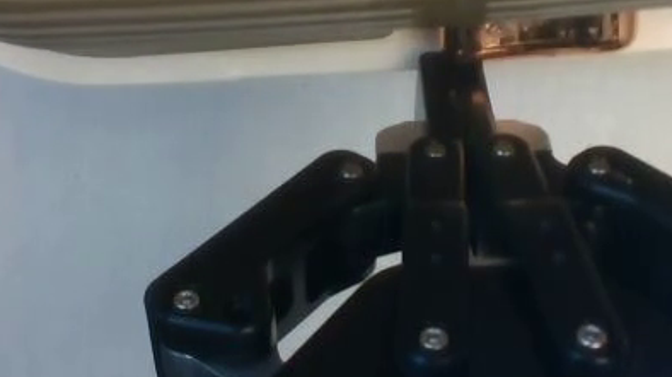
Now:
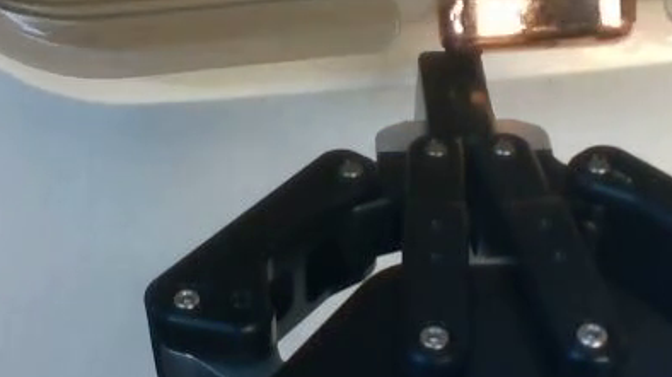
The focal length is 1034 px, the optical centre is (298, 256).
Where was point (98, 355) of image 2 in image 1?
[89, 327]
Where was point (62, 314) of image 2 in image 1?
[49, 284]
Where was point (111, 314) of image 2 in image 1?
[103, 284]
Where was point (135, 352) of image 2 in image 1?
[130, 323]
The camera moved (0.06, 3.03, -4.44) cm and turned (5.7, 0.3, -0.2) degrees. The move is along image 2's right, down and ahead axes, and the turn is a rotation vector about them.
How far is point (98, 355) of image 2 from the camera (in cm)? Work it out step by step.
In image 1: (89, 327)
Lens distortion: small
With the camera's turn undone = (89, 327) rotated by (-5.7, -0.3, 0.2) degrees = (80, 431)
Disparity in y = 431 − 355 = 76 px
Pixels from centre = 431 − 256 = 175 px
Depth = (focal length × move down − pixels from centre × move ahead) ÷ disparity = (1034 × 3.03 − 175 × (-4.44)) ÷ 76 = (3133.02 − (-777)) ÷ 76 = 3910.02 ÷ 76 = 51.4 cm
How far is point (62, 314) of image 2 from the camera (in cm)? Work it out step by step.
In image 1: (49, 284)
Lens distortion: small
With the camera's turn undone = (49, 284) rotated by (-5.7, -0.3, 0.2) degrees = (41, 387)
Disparity in y = 387 − 314 = 73 px
Pixels from centre = 387 − 256 = 131 px
Depth = (focal length × move down − pixels from centre × move ahead) ÷ disparity = (1034 × 3.03 − 131 × (-4.44)) ÷ 73 = (3133.02 − (-581.64)) ÷ 73 = 3714.66 ÷ 73 = 50.9 cm
